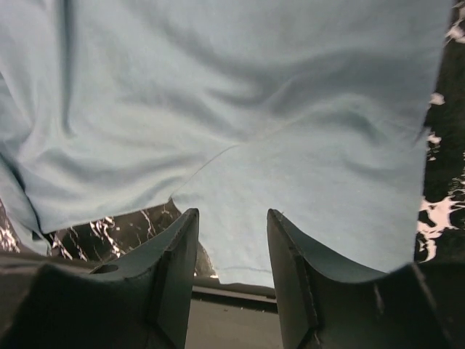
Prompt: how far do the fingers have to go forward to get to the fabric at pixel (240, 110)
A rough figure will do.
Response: 10 cm

